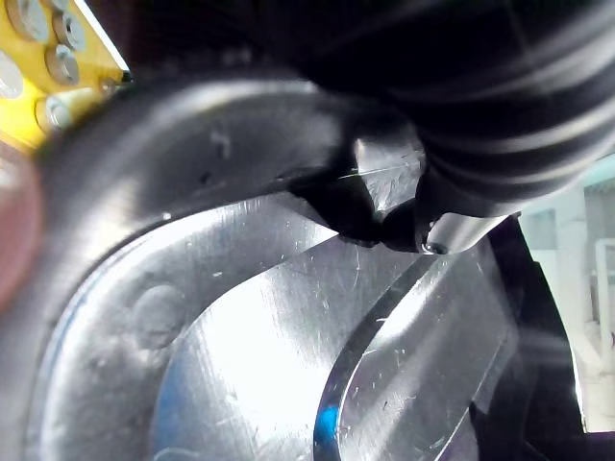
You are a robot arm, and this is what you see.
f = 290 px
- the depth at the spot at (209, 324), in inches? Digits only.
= 2.8
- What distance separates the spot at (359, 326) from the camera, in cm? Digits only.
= 10.6
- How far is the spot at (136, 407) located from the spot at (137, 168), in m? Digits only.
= 0.050
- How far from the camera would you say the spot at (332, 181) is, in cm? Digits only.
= 9.5
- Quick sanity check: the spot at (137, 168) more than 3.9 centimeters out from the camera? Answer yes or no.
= Yes.
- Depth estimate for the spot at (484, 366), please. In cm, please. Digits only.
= 16.9
